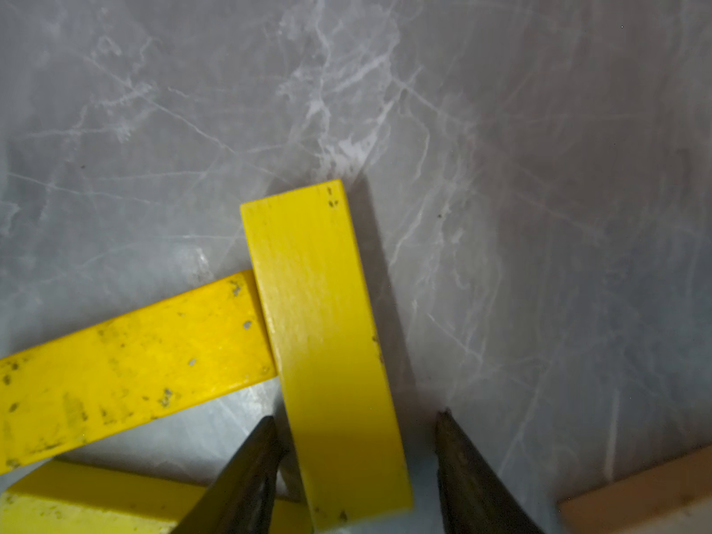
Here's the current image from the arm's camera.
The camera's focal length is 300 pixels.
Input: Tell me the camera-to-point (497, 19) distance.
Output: Depth: 9.5 cm.
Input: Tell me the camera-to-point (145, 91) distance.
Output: Depth: 9.7 cm.
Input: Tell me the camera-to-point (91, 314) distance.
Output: Depth: 10.1 cm.
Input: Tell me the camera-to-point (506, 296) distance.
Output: Depth: 9.8 cm.
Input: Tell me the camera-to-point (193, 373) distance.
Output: Depth: 8.9 cm.
